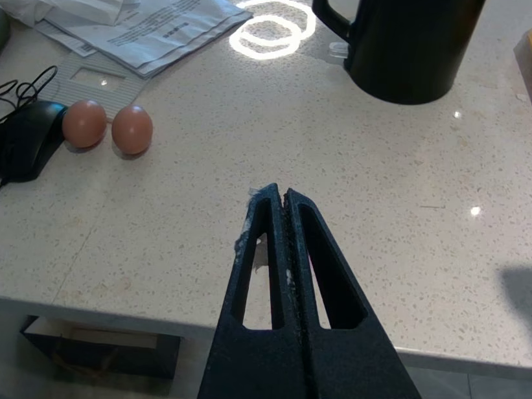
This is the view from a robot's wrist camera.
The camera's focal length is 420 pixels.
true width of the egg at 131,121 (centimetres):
4.3
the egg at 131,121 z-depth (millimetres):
450
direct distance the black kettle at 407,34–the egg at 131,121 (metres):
0.314
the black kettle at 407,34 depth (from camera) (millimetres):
452
